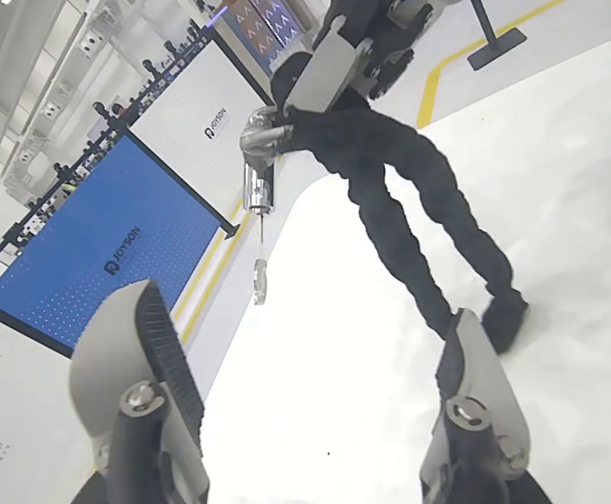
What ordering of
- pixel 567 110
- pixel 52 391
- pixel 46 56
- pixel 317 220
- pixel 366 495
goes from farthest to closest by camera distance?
pixel 46 56 > pixel 52 391 > pixel 317 220 > pixel 567 110 > pixel 366 495

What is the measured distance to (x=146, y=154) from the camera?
2.777 m

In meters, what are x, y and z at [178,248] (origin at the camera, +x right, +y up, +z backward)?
(-0.932, 0.024, -2.838)

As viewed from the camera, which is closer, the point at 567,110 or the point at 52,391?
the point at 567,110

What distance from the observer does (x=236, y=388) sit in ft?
1.499

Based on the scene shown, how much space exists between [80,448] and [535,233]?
2.621 meters

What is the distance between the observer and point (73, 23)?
4.683 metres

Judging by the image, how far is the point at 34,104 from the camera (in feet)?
16.896

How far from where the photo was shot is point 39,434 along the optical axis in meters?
1.964

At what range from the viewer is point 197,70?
3.210 meters

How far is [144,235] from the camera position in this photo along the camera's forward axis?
8.752 ft

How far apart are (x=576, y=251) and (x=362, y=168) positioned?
0.203 meters

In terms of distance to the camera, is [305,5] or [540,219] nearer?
[540,219]

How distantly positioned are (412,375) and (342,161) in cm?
20.1

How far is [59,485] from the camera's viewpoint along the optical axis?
1.973 m

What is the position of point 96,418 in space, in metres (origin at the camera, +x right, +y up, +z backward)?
(-0.049, -0.038, -0.083)

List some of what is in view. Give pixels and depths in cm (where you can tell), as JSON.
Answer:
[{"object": "small metal cylinder", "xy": [258, 190], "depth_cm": 22.3}, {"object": "thin key", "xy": [258, 276]}]

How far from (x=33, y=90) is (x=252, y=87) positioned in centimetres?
355.1
